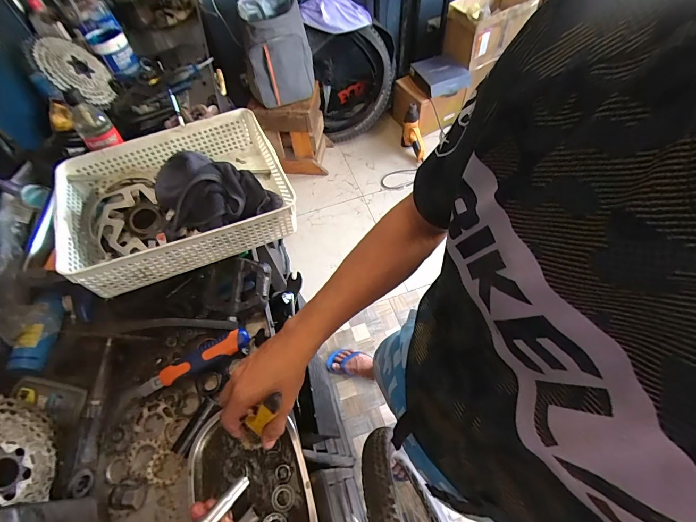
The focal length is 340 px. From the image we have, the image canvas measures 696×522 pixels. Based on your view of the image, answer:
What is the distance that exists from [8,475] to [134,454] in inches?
5.21

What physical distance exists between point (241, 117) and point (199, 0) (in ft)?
3.243

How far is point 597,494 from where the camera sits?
0.193m

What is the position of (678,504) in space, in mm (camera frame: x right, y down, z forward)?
(149, 110, 155)

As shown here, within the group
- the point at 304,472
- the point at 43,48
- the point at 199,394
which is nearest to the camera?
the point at 304,472

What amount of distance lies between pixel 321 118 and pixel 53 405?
64.82 inches

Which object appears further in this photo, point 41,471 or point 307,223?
point 307,223

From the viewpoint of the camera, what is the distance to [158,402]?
0.525 m

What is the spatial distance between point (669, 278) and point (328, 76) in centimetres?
205.2

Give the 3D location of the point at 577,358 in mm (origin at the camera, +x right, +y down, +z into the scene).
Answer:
(133, 56, 198)

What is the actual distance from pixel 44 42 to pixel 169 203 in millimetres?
689

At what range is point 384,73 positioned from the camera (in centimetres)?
183.2

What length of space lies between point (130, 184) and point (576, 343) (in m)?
0.599

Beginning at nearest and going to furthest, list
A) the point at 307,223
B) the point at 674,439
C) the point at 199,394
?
the point at 674,439, the point at 199,394, the point at 307,223

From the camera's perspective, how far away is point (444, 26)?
179.9cm

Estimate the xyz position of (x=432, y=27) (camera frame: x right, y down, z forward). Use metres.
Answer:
(0.483, -1.342, 1.971)

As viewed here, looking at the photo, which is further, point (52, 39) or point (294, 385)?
point (52, 39)

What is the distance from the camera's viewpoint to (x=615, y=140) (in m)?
0.166

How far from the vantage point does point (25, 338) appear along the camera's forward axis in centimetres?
54.1

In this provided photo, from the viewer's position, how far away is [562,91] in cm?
19.4

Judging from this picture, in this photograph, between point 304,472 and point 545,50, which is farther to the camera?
point 304,472

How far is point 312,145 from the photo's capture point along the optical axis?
1774 millimetres

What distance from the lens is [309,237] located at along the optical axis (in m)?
1.683
